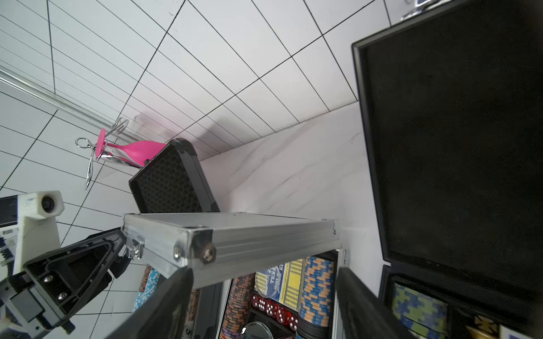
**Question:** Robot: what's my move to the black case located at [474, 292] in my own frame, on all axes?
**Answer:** right: 177mm; down: 71mm; forward: 39mm

